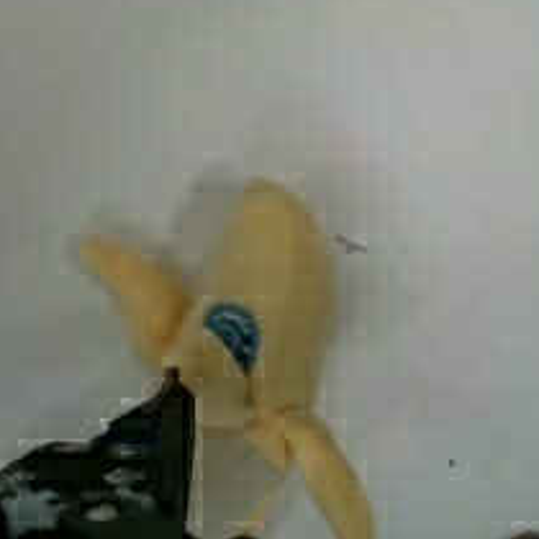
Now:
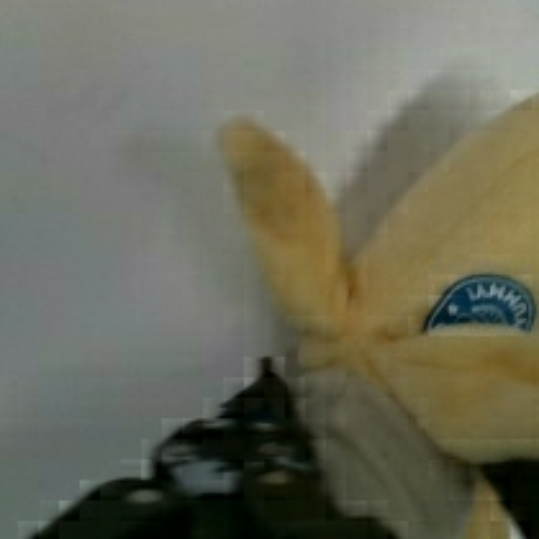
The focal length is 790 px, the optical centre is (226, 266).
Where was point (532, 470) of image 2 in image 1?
on the gripper
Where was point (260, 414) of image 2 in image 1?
on the gripper
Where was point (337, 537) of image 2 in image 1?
on the gripper
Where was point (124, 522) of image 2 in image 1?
on the gripper
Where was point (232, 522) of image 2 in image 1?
on the gripper
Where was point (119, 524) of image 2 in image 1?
on the gripper
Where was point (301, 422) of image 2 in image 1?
on the gripper
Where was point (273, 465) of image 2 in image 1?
on the gripper
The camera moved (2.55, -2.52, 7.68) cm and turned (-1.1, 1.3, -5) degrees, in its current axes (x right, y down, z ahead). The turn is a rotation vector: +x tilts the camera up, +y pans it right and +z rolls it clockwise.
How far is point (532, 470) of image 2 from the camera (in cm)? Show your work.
In image 1: it moves with the camera, so can't triangulate
Estimated depth: about 14.2 cm
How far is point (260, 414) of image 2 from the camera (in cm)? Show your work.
In image 1: it moves with the camera, so can't triangulate
Estimated depth: about 15.0 cm
